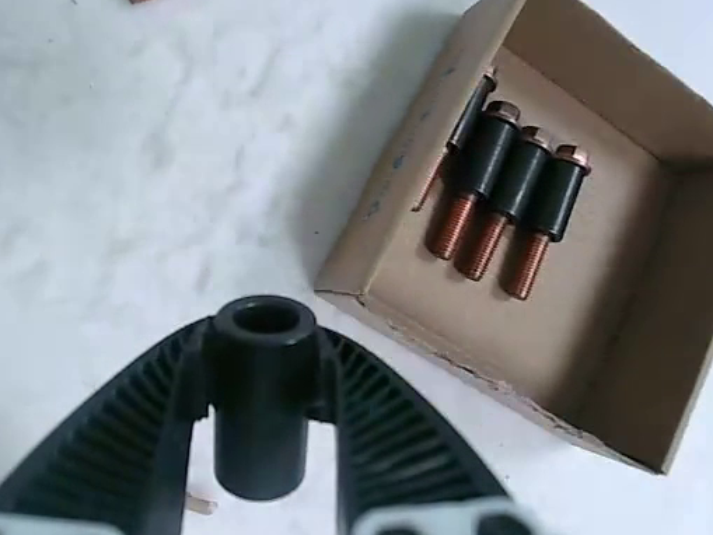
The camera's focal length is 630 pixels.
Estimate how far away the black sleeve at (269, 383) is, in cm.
13.1
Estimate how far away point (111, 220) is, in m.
0.250
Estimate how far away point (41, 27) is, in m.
0.246
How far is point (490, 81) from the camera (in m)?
0.281
